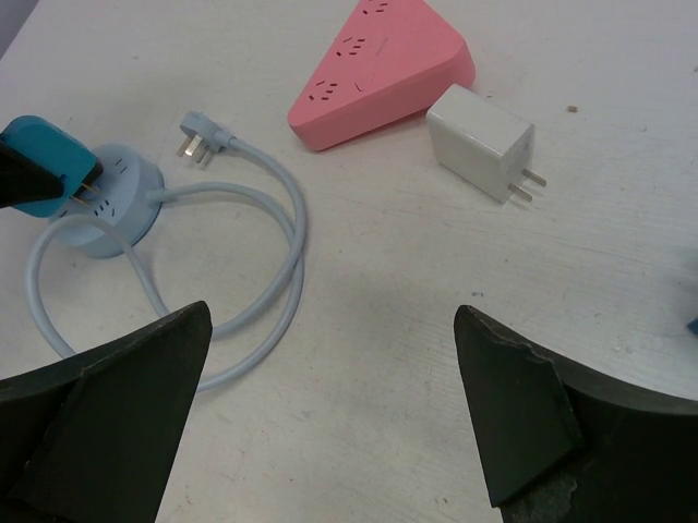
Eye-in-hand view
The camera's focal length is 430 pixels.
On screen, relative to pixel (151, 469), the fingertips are higher.
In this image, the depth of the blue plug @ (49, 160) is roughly 30.4 centimetres.
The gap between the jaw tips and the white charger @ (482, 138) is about 14.5 centimetres.
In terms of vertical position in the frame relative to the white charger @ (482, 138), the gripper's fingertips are further down.
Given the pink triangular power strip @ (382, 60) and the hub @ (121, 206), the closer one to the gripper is the pink triangular power strip.
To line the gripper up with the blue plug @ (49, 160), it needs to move 21.1 centimetres left.
